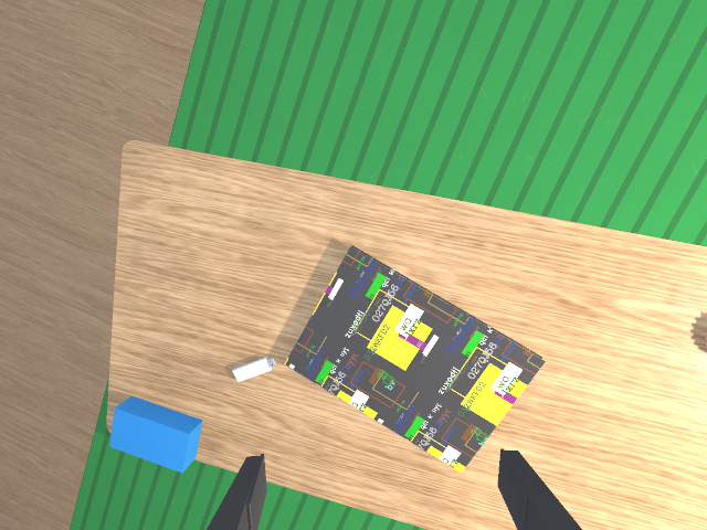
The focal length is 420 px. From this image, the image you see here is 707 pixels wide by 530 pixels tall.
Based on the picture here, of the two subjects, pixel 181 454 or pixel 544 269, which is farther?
pixel 181 454

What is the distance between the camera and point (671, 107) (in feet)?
1.02

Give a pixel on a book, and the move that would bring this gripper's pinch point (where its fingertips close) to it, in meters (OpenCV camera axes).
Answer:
[412, 359], offset (0.042, 0.010, 0.220)

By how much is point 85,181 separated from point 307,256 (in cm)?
123.8

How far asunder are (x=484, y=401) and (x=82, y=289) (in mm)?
1424

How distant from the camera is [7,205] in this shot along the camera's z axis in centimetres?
137.0

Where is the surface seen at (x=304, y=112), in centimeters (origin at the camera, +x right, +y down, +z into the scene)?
(-4.2, -13.0, 35.8)

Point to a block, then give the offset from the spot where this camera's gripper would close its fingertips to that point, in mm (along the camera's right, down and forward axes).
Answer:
(156,433), offset (-205, 93, 265)

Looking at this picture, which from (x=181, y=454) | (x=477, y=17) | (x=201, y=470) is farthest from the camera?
(x=201, y=470)

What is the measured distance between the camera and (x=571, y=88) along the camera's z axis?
0.32m

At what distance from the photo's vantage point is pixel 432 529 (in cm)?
40.9

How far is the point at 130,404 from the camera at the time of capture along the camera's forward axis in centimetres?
43.0

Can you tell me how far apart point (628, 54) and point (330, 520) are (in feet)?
1.60

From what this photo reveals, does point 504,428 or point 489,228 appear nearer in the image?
point 489,228

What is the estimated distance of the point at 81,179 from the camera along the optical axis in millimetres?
1304

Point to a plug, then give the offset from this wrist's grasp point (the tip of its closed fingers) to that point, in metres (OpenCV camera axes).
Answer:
[253,369], offset (-0.107, 0.027, 0.255)

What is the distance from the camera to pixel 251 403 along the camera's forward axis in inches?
16.51

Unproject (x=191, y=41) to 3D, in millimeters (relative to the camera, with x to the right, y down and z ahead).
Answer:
(-448, -619, 1165)

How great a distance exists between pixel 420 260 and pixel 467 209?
0.190 feet

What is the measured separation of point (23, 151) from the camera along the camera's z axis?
1.32 metres
